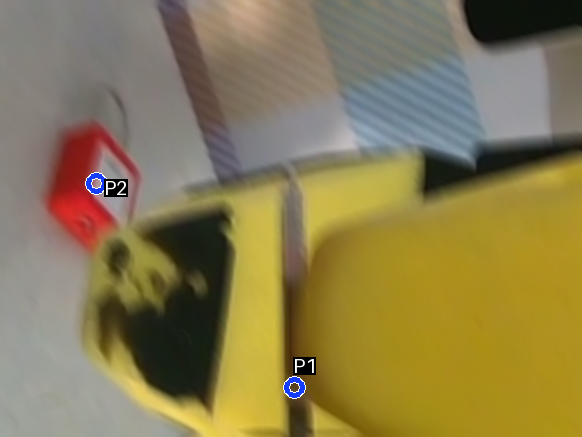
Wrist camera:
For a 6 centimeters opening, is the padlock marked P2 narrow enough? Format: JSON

{"estimate": true}

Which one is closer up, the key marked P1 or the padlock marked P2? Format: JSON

{"estimate": "key"}

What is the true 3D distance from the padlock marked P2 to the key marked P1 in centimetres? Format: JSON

{"estimate_cm": 34.5}

